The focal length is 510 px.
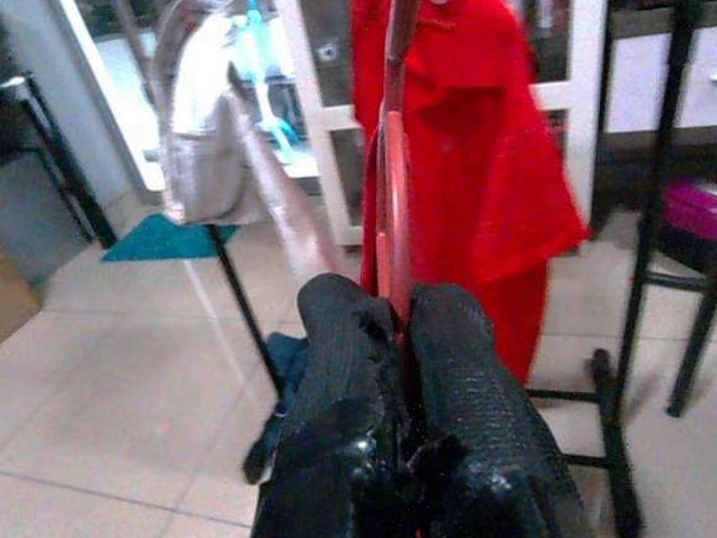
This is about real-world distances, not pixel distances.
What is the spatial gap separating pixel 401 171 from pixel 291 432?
5.4 cm

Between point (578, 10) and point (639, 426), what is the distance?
83.9 cm

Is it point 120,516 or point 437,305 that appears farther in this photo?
point 120,516

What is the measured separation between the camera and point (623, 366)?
811 millimetres

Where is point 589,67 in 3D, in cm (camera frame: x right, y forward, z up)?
(51.0, 110.0, 44.5)

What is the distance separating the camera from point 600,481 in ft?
2.888

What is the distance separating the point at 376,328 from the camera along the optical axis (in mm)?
75

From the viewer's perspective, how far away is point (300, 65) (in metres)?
1.246

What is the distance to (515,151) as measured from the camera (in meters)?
0.516

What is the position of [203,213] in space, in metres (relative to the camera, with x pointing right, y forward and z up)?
(-0.223, 0.711, 0.080)

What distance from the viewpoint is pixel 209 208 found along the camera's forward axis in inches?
27.98

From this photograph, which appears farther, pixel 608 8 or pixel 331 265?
pixel 608 8

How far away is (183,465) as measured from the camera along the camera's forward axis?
42.12 inches

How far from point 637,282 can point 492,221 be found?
31.9 centimetres

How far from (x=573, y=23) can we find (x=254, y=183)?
80.4 cm

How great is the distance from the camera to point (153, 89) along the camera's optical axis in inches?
28.15

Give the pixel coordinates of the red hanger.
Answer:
(392, 151)

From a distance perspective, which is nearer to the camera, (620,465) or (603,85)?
(620,465)
